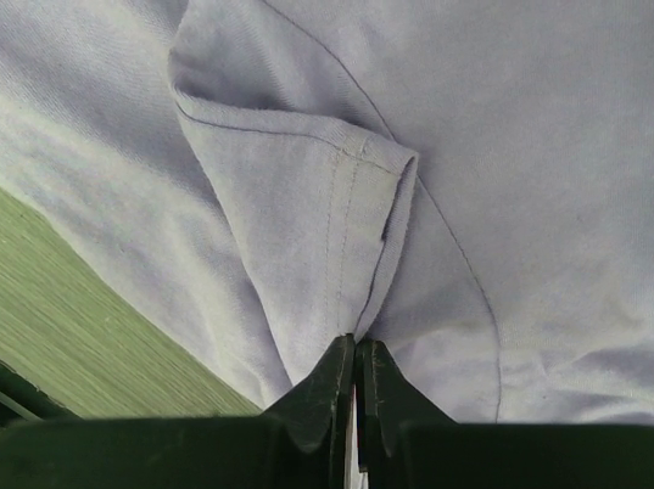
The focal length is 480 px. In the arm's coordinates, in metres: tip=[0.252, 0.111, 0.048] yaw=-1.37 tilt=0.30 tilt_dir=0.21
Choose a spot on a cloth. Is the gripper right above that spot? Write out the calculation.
Cloth: pixel (506, 189)
Where the gripper would land: (360, 307)
Offset right in the picture ~ 0.047 m
Offset up in the picture ~ 0.040 m
Picture right, in the arm's axes = (cos(yaw), sin(yaw)) = (cos(-1.37), sin(-1.37)) = (0.199, -0.980)
Picture up, in the arm's axes = (-sin(yaw), cos(yaw)) = (0.980, 0.199)
Move = offset right * picture right + offset up * picture up = 0.047 * (0.199, -0.980) + 0.040 * (0.980, 0.199) = (0.049, -0.038) m
Goal = tip + move = (0.252, 0.111) + (0.049, -0.038) = (0.301, 0.073) m
Length of the move = sqrt(0.049**2 + (-0.038)**2) = 0.062 m
Lined up (within 0.02 m)? 0.062 >= 0.02, so no
